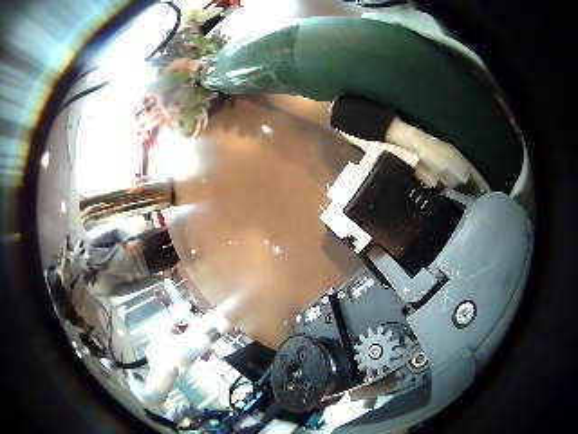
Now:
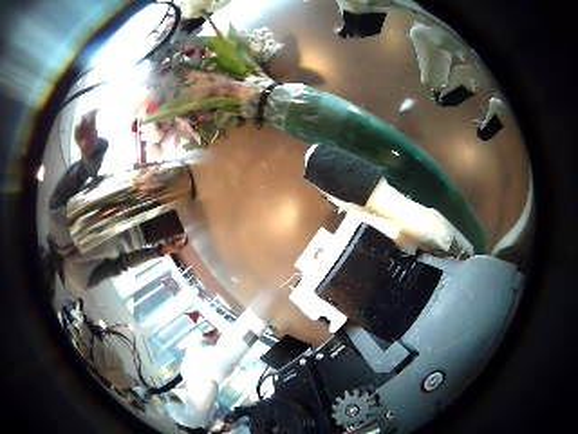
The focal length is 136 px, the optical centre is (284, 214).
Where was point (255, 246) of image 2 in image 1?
[205, 241]
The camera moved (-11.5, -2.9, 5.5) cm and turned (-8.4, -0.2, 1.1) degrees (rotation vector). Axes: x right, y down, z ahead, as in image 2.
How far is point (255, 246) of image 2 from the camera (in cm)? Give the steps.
Match in image 1: (205, 241)
Lens distortion: too large to triangulate
Estimated depth ~ 20.3 cm
